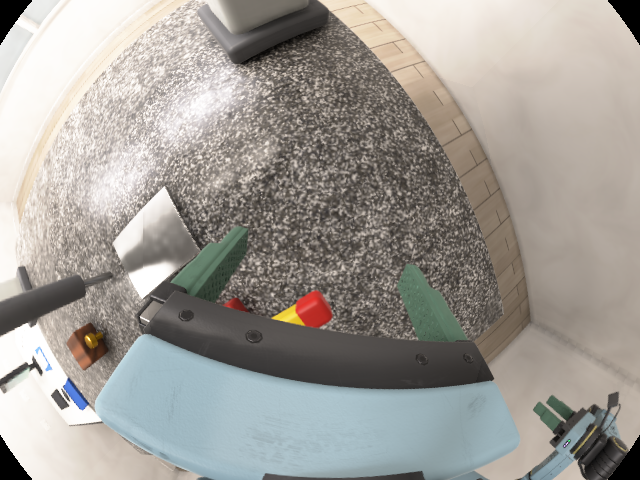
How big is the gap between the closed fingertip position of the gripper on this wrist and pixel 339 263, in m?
0.269

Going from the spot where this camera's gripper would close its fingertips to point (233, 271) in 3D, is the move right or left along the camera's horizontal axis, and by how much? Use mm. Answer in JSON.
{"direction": "left", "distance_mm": 57}

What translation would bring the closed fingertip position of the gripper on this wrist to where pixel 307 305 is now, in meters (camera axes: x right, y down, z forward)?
(-0.018, 0.057, 0.082)

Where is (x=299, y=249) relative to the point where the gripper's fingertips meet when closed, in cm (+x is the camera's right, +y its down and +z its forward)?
(-4.2, 0.4, 25.9)

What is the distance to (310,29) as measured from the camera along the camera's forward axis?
343 millimetres

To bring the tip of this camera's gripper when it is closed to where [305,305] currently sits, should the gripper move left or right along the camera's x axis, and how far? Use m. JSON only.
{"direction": "left", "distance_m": 0.021}

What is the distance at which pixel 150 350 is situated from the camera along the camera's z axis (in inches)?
1.53

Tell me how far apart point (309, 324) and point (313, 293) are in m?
0.036

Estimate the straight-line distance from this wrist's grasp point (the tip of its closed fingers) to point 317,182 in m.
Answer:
0.272

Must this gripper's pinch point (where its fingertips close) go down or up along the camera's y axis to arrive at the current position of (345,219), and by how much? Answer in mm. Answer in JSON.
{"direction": "up", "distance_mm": 50}

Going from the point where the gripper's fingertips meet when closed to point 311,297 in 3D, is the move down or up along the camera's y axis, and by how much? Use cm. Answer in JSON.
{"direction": "down", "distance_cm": 5.0}

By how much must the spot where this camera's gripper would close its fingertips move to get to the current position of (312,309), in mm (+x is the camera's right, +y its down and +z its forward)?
(-13, 61, 81)

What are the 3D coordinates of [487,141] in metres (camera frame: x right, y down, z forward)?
(1.154, -0.679, 1.151)

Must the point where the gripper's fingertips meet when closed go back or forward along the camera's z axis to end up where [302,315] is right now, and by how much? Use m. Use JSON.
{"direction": "forward", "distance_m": 0.081}

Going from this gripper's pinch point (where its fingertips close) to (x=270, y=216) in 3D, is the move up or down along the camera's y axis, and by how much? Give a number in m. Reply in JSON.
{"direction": "up", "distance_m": 0.056}

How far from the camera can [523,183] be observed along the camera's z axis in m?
1.028

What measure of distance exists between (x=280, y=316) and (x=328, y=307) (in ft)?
0.186

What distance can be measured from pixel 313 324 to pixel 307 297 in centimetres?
3.2

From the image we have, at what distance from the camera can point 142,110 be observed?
1.170 feet

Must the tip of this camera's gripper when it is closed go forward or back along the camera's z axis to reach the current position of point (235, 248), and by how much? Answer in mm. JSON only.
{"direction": "back", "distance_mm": 29}
